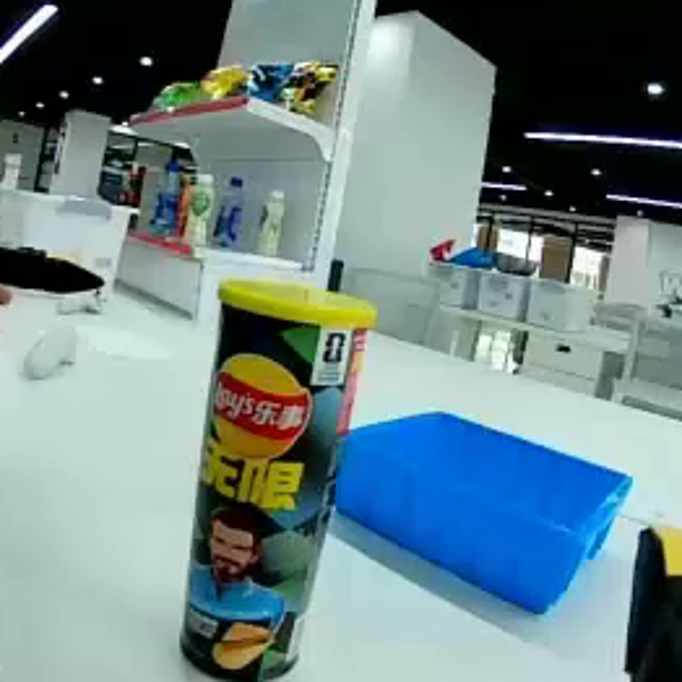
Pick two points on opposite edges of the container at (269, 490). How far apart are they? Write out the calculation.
Actual span ≈ 5.9 cm
Edges: (200, 475), (335, 491)
Apparent span = √((335 - 200)² + (491 - 475)²) = 136 px
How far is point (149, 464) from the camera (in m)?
0.481
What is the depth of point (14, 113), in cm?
565.8
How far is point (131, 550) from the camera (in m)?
0.336
